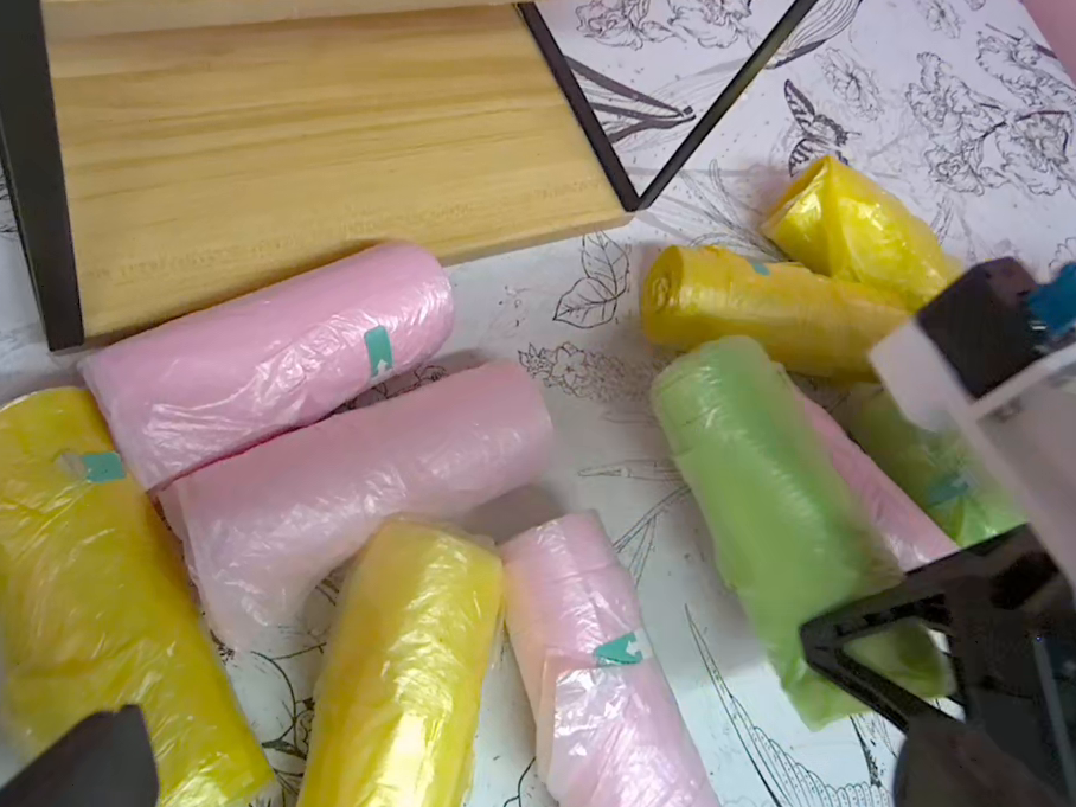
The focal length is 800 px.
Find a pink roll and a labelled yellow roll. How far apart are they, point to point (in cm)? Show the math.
Pink roll: pixel (263, 362), depth ≈ 29.6 cm
Labelled yellow roll: pixel (713, 292), depth ≈ 39.2 cm
Offset across the image ≈ 19.1 cm
Depth offset = 39.2 - 29.6 = 9.6 cm
Straight-line distance = √(offset across the image² + depth offset²) = √(19.1² + 9.6²) = 21.4 cm
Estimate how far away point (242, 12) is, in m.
0.203
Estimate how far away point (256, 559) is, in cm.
26.0
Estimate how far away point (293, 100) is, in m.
0.395
